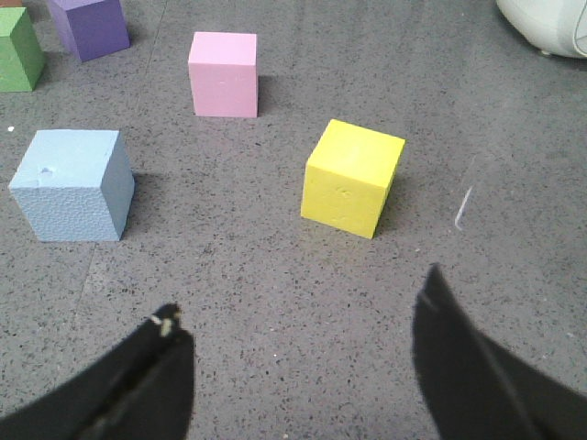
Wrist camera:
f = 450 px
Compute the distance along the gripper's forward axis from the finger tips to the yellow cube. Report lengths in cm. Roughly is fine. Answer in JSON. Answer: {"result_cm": 22}
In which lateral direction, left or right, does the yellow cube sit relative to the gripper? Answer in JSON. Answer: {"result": "right"}
